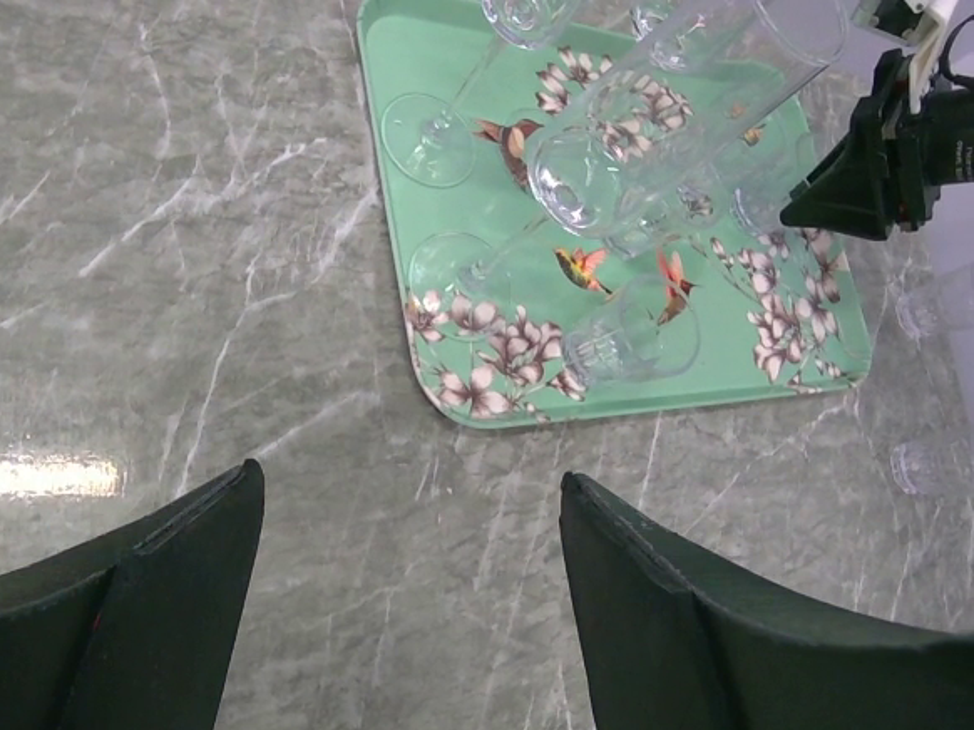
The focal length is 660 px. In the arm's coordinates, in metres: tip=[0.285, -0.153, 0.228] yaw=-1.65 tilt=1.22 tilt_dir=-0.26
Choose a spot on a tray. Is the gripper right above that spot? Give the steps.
Tray: at (417, 46)
Spot straight below the gripper: (238, 547)
Gap right in the image ~ 0.082 m
Gap up in the image ~ 0.344 m
Image right, in the arm's axes = (cos(yaw), sin(yaw)) = (cos(-1.65), sin(-1.65)) = (-0.079, -0.997)
Image up, in the arm's axes = (-sin(yaw), cos(yaw)) = (0.997, -0.079)
Move = gap right * image right + gap up * image up = 0.082 * (-0.079, -0.997) + 0.344 * (0.997, -0.079) = (0.336, -0.109) m
Goal = tip + move = (0.285, -0.153) + (0.336, -0.109) = (0.621, -0.262) m
Distance to move = sqrt(0.336**2 + (-0.109)**2) = 0.353 m
Lined up (within 0.02 m)? 0.353 >= 0.02, so no
